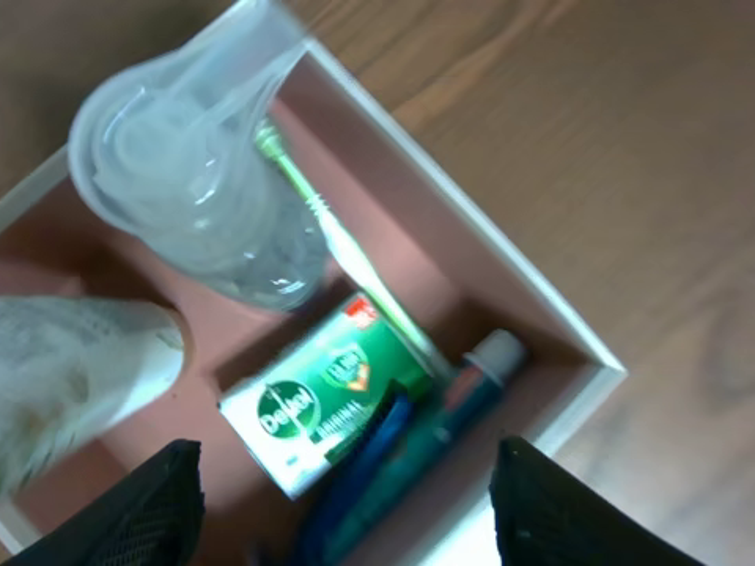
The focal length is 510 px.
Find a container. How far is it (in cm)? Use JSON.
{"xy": [527, 291], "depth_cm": 19.1}
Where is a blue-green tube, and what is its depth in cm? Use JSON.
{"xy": [450, 423], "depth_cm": 23.5}
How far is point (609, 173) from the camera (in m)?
0.282
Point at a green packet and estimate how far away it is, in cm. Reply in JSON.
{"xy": [321, 398], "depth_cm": 23.5}
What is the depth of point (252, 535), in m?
0.256
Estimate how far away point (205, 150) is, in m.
0.110
